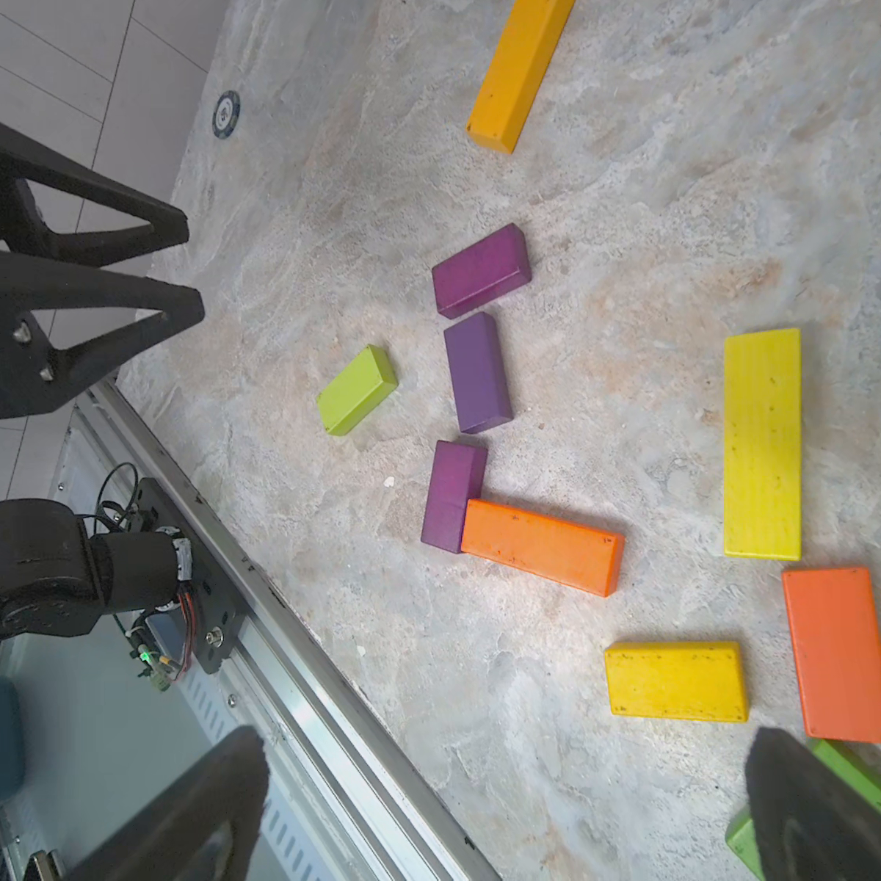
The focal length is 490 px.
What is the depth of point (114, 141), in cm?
52.7
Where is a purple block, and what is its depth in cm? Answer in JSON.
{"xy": [490, 267], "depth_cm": 29.1}
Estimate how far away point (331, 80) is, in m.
0.40
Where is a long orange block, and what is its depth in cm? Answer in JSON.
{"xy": [544, 545], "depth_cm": 26.1}
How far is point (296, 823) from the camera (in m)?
0.36
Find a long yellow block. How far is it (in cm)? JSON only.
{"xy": [505, 93], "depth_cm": 28.9}
